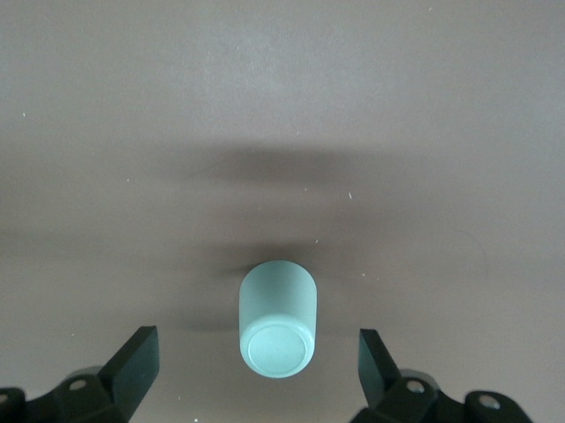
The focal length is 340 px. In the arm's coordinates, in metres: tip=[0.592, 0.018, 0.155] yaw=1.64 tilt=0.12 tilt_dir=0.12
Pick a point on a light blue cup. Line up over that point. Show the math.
Light blue cup: at (277, 291)
Where the gripper would land: (269, 237)
Error right in the image ≈ 0.007 m
Error up in the image ≈ -0.033 m
Image right, in the arm's axes = (cos(yaw), sin(yaw)) = (cos(1.64), sin(1.64)) = (-0.069, 0.998)
Image up, in the arm's axes = (-sin(yaw), cos(yaw)) = (-0.998, -0.069)
Move = error right × image right + error up × image up = 0.007 × (-0.069, 0.998) + (-0.033) × (-0.998, -0.069) = (0.032, 0.009) m
Target = tip + move = (0.592, 0.018) + (0.032, 0.009) = (0.624, 0.027) m
Distance to move = √(0.032² + 0.009²) = 0.033 m
Lined up before the move (within 0.02 m)? 0.033 ≥ 0.02, so no
